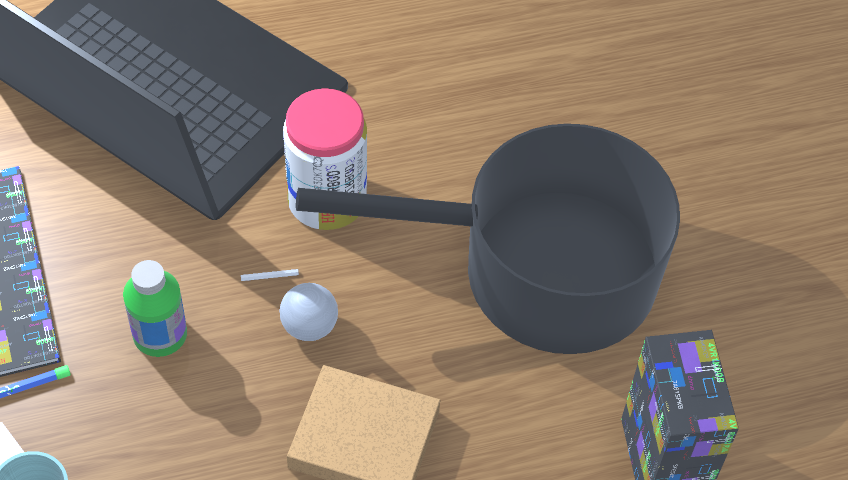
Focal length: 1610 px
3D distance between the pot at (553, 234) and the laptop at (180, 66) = 0.45 m
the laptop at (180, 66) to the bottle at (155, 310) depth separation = 0.25 m
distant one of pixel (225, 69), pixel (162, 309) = pixel (225, 69)
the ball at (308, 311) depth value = 1.54 m
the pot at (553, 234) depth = 1.65 m
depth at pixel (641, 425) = 1.46 m
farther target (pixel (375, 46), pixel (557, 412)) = pixel (375, 46)
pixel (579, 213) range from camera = 1.67 m
